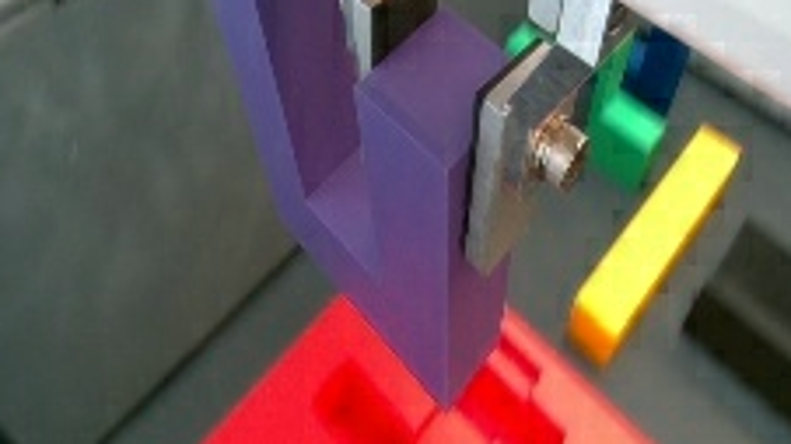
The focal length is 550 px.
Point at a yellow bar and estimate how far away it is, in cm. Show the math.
Location: (631, 270)
Edge pixels: (580, 347), (724, 137)
Size in pixels = √((724 − 580)² + (347 − 137)²) = 255 px
Physical size ≈ 20.8 cm
Depth = focal length × physical size ÷ size in pixels = 550 × 20.8 ÷ 255 = 44.9 cm
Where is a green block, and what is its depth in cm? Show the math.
Location: (628, 138)
Edge pixels: (592, 123), (657, 156)
Size in pixels = √((657 − 592)² + (156 − 123)²) = 73 px
Physical size ≈ 6.1 cm
Depth = focal length × physical size ÷ size in pixels = 550 × 6.1 ÷ 73 = 46.0 cm
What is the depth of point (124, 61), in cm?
39.8
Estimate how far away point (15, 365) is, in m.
0.375
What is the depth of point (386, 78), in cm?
13.2
